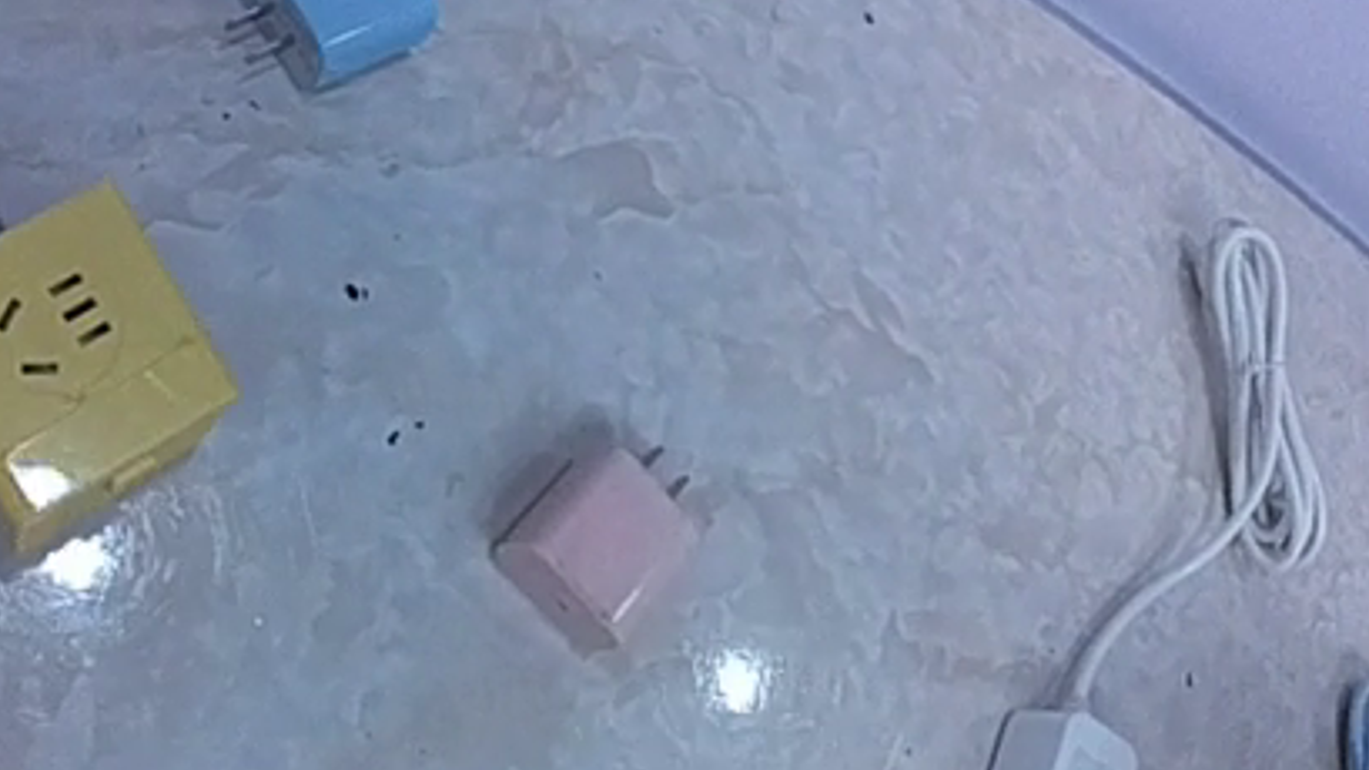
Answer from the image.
the pink plug camera range: 13 in
breadth of the pink plug: 2 in
the yellow plug cube distance from viewpoint: 9 in
